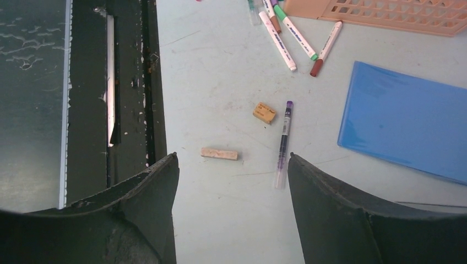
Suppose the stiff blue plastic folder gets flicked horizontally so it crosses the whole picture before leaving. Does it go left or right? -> Left.
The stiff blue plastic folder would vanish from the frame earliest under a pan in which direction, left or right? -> Left.
